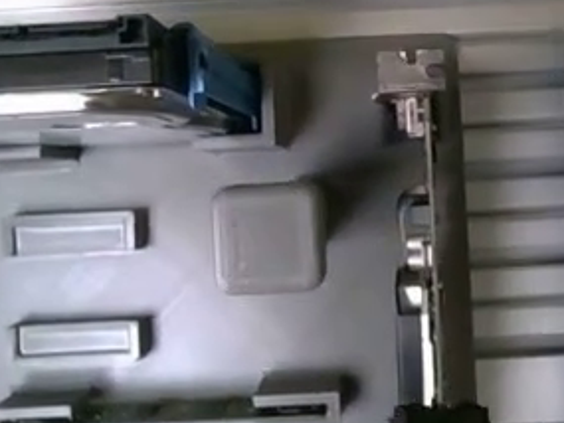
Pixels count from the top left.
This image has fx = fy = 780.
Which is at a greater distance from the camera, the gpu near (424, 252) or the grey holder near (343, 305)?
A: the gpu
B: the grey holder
B: the grey holder

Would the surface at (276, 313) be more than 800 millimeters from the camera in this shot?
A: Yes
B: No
B: No

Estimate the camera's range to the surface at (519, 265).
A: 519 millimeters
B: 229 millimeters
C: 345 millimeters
C: 345 millimeters

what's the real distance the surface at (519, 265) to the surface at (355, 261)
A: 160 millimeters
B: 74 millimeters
B: 74 millimeters

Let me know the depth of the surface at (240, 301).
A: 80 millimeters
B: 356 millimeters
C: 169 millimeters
B: 356 millimeters

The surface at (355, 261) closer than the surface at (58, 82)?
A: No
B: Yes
A: No

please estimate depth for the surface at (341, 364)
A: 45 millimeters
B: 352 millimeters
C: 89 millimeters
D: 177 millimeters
B: 352 millimeters

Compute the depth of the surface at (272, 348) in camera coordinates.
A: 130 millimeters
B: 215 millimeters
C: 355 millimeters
C: 355 millimeters

